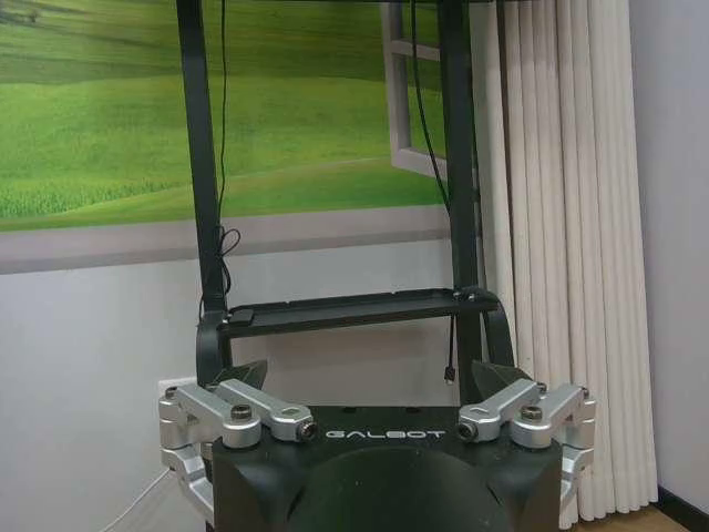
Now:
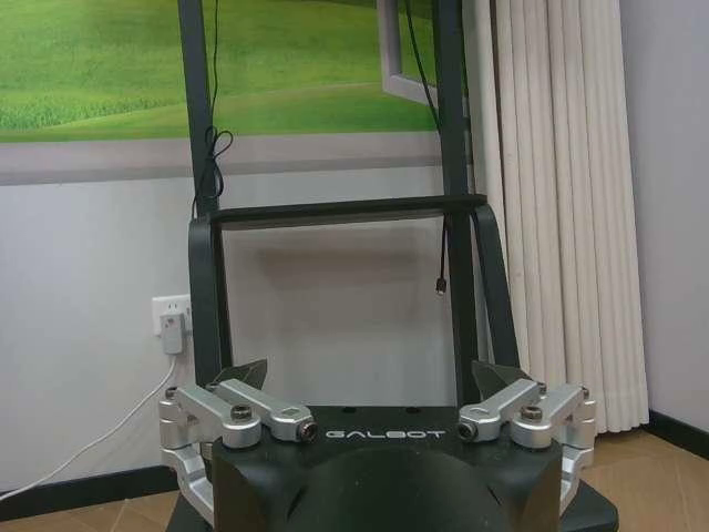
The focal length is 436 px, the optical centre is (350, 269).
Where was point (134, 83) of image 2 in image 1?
[140, 166]
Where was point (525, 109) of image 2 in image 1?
[536, 190]
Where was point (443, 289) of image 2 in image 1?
[452, 379]
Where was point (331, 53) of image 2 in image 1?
[339, 129]
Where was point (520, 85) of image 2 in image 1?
[531, 166]
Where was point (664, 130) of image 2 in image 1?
[676, 211]
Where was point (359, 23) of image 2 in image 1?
[367, 97]
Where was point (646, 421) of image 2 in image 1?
[655, 500]
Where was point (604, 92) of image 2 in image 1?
[616, 170]
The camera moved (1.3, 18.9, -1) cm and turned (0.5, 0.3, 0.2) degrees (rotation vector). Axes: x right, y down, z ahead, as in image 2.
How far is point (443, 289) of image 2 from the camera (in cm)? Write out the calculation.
Match in image 1: (452, 379)
Lens distortion: small
With the camera's turn undone = (452, 379) rotated by (-0.5, -0.3, -0.2) degrees = (450, 383)
Disparity in y = 383 - 289 = 94 px
Pixels from centre = 383 - 269 = 114 px
Depth = (focal length × move down - pixels from centre × move ahead) / disparity = (436 × 18.9 - 114 × (-1)) / 94 = (8240.4 - (-114)) / 94 = 8354.4 / 94 = 88.9 cm
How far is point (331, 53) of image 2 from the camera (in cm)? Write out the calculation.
Match in image 1: (339, 129)
Lens distortion: small
With the camera's turn undone = (339, 129) rotated by (-0.5, -0.3, -0.2) degrees = (336, 133)
Disparity in y = 133 - 53 = 80 px
Pixels from centre = 133 - 269 = -136 px
Depth = (focal length × move down - pixels from centre × move ahead) / disparity = (436 × 18.9 - (-136) × (-1)) / 80 = (8240.4 - 136) / 80 = 8104.4 / 80 = 101.3 cm
